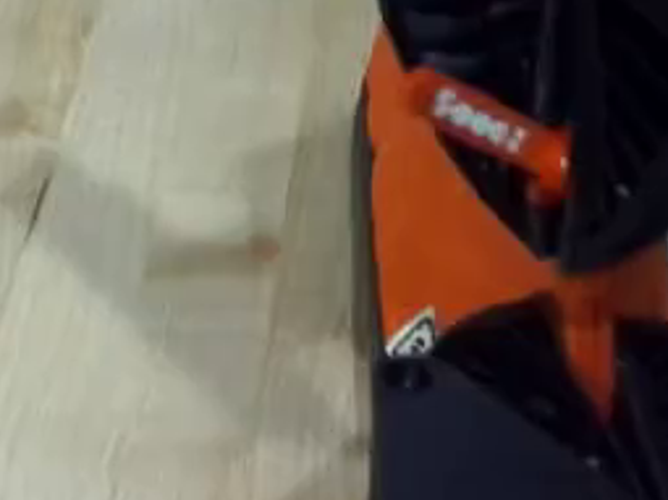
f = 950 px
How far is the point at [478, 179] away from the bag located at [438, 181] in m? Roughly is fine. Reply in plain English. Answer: The distance is about 0.01 metres.
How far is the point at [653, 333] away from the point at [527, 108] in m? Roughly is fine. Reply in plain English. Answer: The distance is about 0.05 metres.
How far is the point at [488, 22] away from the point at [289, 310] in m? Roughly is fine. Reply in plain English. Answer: The distance is about 0.16 metres.
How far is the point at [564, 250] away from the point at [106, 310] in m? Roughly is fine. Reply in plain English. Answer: The distance is about 0.19 metres.
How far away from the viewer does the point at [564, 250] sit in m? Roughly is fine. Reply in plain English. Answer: Roughly 0.17 metres from the viewpoint.
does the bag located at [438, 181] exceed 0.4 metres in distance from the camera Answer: No
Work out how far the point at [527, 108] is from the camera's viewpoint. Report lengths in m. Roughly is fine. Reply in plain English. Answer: I'd estimate 0.17 metres.
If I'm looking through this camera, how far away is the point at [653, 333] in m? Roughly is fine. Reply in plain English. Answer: Somewhere near 0.17 metres.
